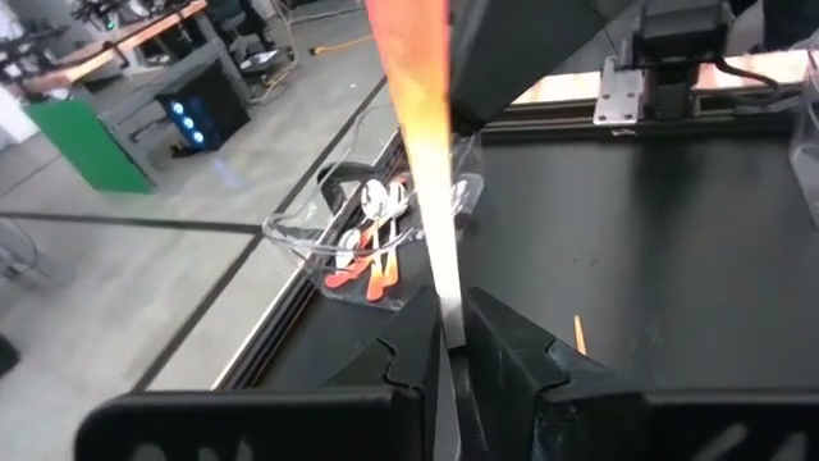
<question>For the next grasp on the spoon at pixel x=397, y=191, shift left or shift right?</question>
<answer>Left.</answer>
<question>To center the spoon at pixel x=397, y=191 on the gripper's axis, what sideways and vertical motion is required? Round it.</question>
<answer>0.03 m to the left, 0.08 m down.</answer>
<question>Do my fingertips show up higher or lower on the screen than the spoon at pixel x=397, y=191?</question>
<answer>Lower.</answer>
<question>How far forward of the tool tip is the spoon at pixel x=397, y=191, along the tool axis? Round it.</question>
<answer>Approximately 0.43 m.</answer>
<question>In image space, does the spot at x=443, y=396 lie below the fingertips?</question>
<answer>Yes.</answer>
